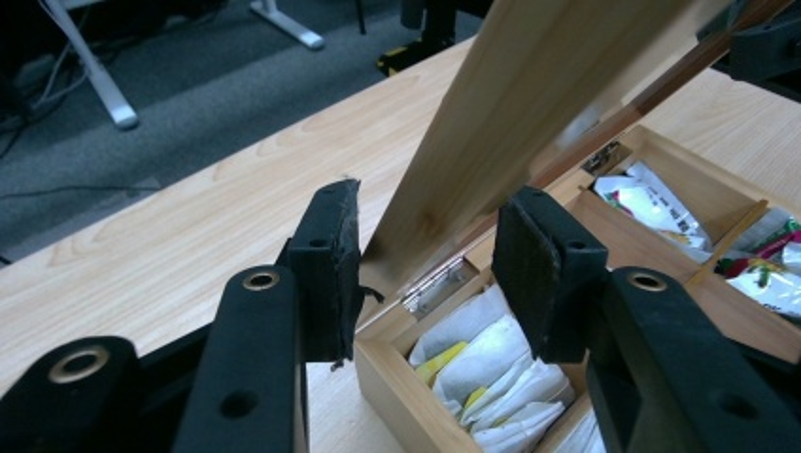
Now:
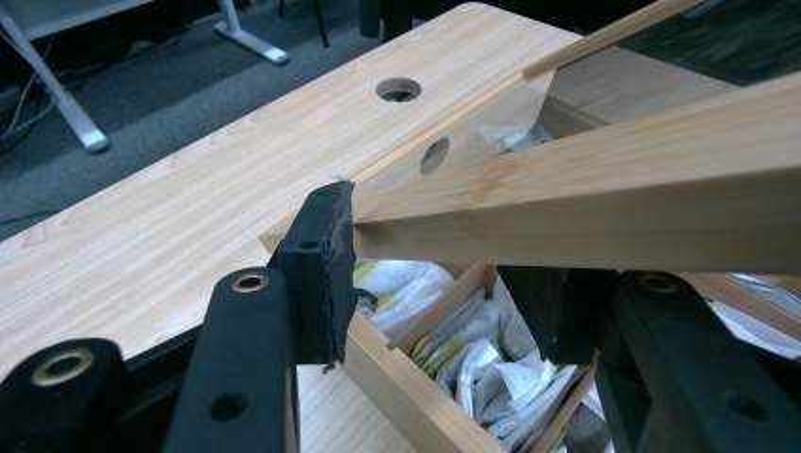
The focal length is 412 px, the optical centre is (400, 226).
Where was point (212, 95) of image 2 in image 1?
[244, 77]
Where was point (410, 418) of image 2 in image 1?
out of view
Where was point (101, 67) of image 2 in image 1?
[134, 40]
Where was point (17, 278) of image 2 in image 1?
[42, 304]
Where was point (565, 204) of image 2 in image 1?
moved
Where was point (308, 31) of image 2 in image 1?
[346, 15]
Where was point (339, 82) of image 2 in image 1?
[400, 90]
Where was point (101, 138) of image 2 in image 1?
[130, 114]
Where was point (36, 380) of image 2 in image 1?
on the gripper
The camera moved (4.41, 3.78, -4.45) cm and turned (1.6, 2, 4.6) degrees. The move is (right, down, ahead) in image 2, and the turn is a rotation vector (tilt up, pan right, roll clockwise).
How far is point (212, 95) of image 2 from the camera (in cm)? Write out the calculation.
In image 1: (244, 77)
Lens distortion: small
With the camera's turn undone = (244, 77) rotated by (-1.6, -2, -4.6) degrees = (218, 101)
Disparity in x = 218 - 212 = 6 px, too small to triangulate
Depth ≈ 161.2 cm
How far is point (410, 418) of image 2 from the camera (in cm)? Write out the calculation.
In image 1: out of view, so can't triangulate
Depth ≈ 18.5 cm
